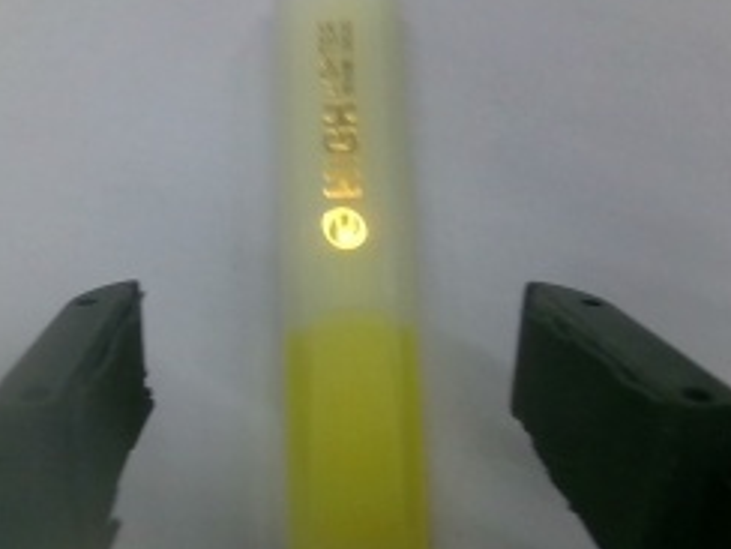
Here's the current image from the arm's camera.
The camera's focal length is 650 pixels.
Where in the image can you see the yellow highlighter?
(x=349, y=271)
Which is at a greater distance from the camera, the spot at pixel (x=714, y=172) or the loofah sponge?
not in the image
